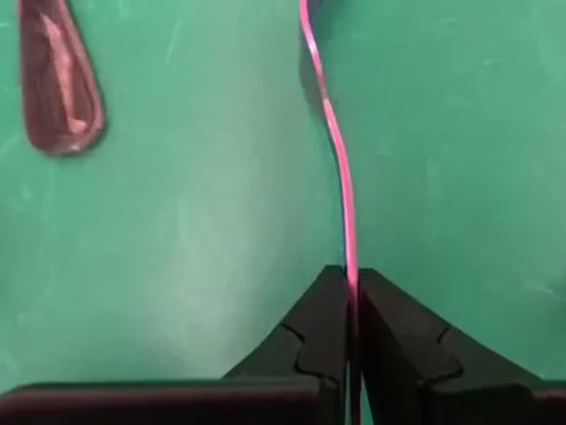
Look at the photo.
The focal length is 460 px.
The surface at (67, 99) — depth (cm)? Roughly 11.8 centimeters
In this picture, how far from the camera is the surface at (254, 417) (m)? Roughly 0.036 meters
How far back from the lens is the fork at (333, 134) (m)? Roughly 0.116 meters
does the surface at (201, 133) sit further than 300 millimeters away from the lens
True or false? False
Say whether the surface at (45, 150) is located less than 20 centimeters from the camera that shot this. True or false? True
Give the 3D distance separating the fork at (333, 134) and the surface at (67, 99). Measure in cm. Roughly 6.8 centimeters
